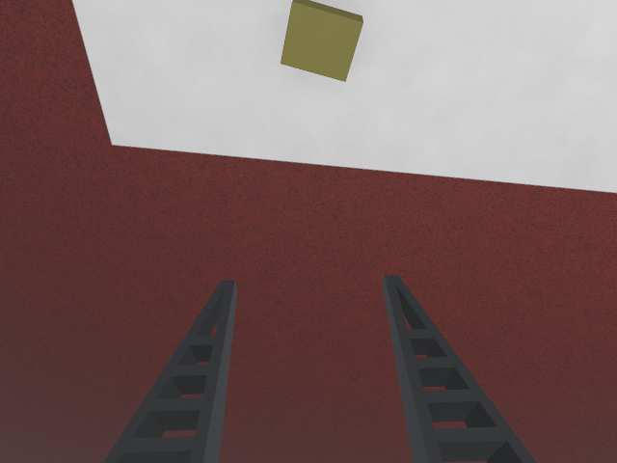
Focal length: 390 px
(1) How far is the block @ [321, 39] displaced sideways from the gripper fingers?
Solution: 0.7 inches right
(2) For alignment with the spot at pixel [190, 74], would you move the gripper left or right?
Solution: Left
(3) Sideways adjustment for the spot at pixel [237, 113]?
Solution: 2.8 inches left
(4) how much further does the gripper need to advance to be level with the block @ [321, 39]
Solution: 11.3 inches
